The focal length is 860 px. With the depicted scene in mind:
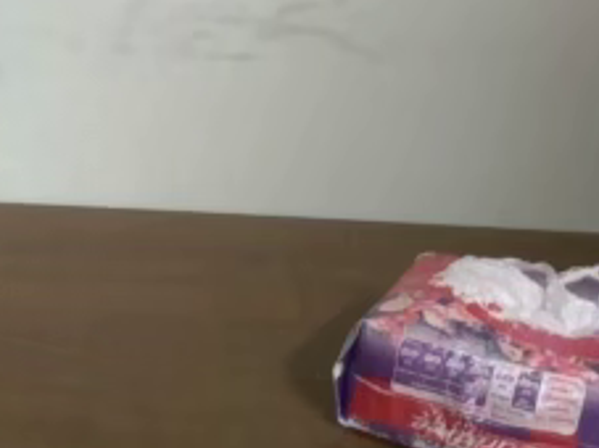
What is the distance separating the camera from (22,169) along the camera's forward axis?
24.03 inches

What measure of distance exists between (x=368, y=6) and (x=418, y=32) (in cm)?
4.0

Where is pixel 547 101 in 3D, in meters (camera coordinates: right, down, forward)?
(0.165, -0.083, 0.656)

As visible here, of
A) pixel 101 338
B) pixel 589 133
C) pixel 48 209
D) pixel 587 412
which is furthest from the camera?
pixel 589 133

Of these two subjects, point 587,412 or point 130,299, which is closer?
point 587,412

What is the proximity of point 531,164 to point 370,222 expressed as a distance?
11.9cm

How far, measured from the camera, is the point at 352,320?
0.519 metres

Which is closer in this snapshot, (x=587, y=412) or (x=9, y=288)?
(x=587, y=412)

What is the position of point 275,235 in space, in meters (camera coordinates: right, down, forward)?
(-0.019, 0.009, 0.614)

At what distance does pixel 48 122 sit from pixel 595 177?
1.298 feet

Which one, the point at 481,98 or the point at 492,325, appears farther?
the point at 481,98

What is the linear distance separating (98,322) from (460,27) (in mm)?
323

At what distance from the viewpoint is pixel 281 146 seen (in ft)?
2.092

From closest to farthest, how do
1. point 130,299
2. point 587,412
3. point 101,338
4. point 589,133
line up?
point 587,412, point 101,338, point 130,299, point 589,133

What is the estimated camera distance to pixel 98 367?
0.430 metres

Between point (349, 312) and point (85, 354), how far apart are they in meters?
0.164

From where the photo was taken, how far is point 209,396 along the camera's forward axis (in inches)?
16.70

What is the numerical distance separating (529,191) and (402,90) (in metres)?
0.125

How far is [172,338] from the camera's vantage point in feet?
1.540

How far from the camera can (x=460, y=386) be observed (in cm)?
38.7

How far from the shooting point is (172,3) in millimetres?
589

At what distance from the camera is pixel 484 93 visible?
0.647m

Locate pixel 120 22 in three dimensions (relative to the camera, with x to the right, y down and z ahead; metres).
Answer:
(-0.123, -0.138, 0.587)
